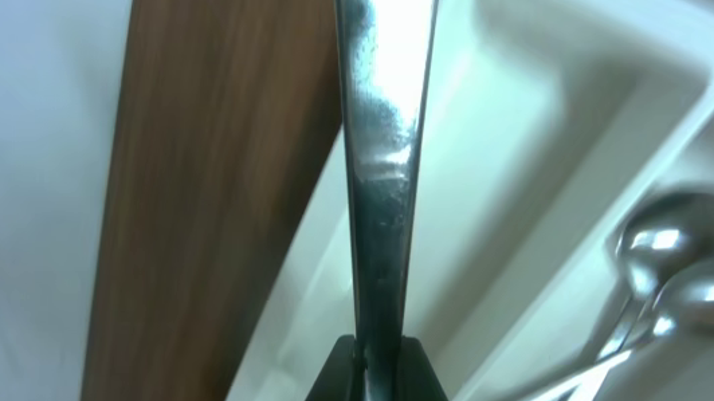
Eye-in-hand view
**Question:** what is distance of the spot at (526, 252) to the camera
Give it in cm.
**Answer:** 22.9 cm

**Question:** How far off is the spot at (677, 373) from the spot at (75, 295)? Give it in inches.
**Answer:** 18.9 in

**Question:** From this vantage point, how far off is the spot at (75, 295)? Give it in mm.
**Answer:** 423 mm

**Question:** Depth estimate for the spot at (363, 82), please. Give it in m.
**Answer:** 0.067 m

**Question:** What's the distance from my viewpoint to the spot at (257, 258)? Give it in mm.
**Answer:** 324 mm

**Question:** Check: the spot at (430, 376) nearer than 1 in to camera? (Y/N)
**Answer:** N

